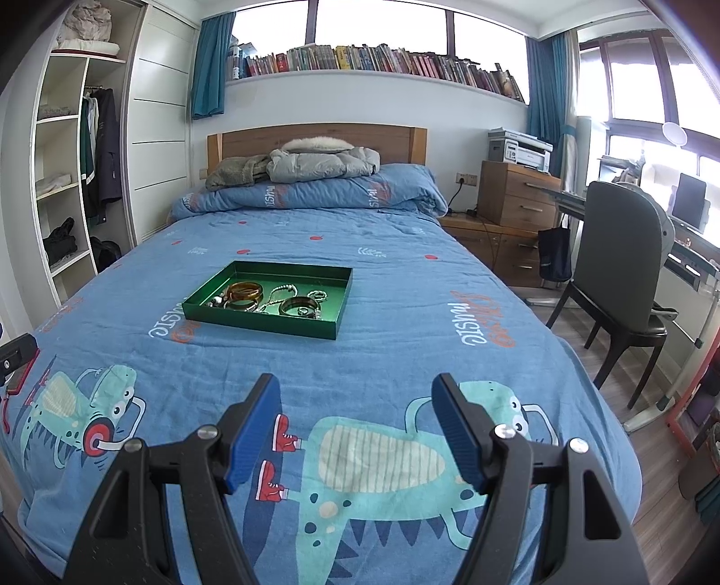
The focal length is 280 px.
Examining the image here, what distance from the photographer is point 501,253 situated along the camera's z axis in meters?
1.648

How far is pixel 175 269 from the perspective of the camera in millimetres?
666

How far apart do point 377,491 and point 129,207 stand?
1.805 meters

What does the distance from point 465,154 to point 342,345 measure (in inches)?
74.98

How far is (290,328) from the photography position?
17.07 inches

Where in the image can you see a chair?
(630, 279)

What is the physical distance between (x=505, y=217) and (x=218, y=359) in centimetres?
177.8

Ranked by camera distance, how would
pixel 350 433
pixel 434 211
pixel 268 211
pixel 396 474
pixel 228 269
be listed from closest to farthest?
pixel 396 474 < pixel 350 433 < pixel 228 269 < pixel 268 211 < pixel 434 211

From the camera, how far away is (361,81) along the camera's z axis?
144.9 centimetres

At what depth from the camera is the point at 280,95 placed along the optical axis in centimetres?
148.2

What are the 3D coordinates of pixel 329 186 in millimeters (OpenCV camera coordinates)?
(-141, -610, 1350)

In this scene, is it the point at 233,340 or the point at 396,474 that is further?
the point at 233,340

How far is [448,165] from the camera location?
174.8cm

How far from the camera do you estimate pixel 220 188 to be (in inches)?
51.78

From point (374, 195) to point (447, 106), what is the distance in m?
1.018

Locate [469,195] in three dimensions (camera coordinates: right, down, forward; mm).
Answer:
(854, -813, 1858)

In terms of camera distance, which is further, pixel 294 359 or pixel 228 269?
pixel 228 269

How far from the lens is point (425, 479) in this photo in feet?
0.780

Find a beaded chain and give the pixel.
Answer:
(281, 288)
